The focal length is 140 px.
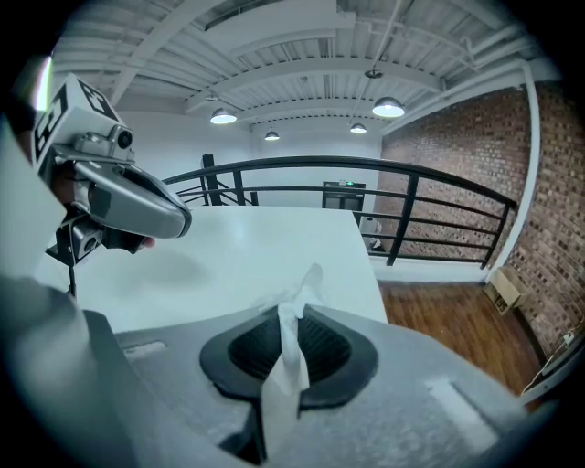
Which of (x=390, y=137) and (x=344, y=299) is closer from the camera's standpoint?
(x=344, y=299)

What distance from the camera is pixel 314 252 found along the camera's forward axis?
10.09 inches

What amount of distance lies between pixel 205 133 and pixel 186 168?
1270mm

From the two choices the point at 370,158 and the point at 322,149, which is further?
the point at 322,149

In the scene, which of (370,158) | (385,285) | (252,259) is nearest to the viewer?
(252,259)

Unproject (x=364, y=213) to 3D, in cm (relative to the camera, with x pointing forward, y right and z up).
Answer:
(97.9, 53.4, 16.0)

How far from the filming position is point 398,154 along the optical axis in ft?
11.74

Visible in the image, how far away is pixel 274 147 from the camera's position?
567.5 centimetres

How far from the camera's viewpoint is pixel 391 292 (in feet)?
3.35

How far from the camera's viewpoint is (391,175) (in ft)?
13.91

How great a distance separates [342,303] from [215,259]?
234 millimetres

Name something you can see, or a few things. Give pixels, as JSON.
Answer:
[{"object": "black railing", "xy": [440, 197]}]

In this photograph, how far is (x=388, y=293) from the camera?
1.01 m

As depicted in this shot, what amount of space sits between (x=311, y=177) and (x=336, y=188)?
5.64 metres

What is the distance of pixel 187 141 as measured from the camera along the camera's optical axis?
2.76m

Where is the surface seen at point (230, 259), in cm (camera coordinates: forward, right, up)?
(24.7, -11.9, -4.6)

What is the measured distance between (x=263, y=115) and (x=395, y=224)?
5.72 metres

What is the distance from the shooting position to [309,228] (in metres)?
0.34
